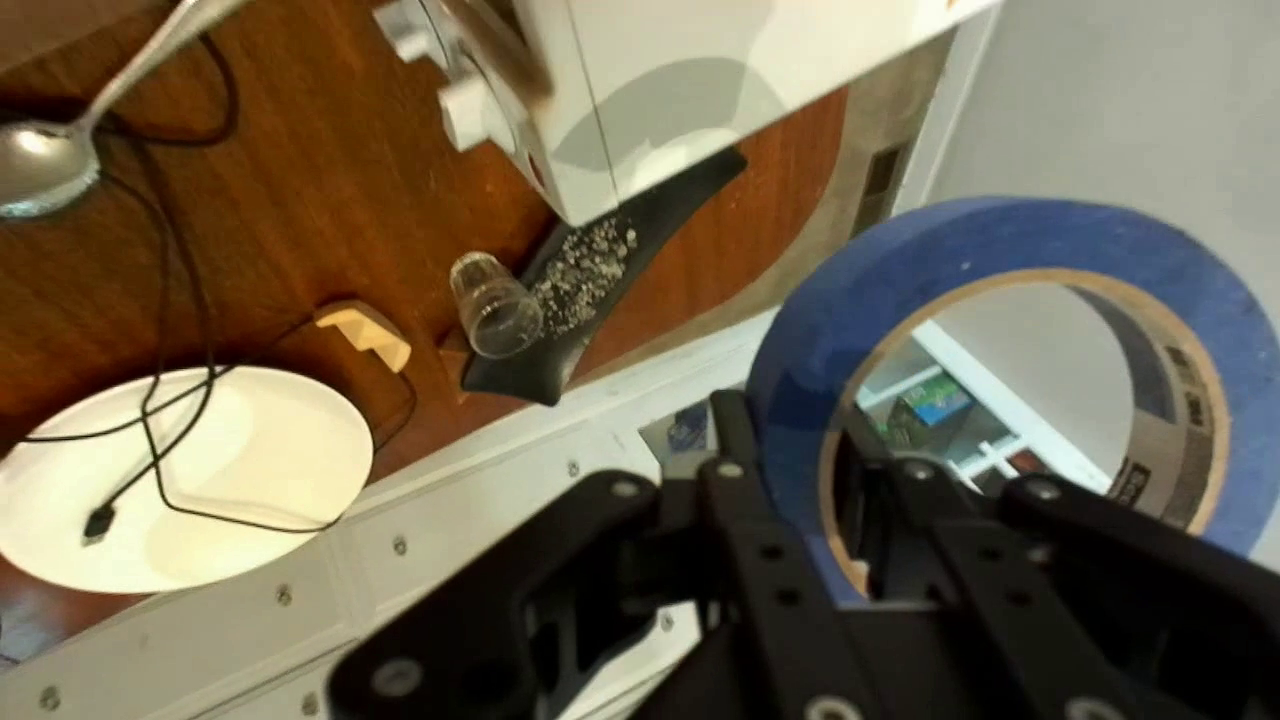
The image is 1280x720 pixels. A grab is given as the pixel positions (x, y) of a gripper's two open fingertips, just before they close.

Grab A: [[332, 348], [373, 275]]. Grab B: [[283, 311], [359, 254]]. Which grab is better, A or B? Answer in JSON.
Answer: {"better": "A", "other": "slips"}

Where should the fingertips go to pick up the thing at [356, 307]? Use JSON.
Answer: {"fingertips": [[339, 341], [389, 300]]}

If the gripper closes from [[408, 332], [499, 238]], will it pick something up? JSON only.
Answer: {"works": false, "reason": "slips"}

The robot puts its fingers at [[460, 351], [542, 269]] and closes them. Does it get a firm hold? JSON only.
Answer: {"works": true}

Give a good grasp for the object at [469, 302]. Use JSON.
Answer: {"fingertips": [[457, 339], [537, 278]]}

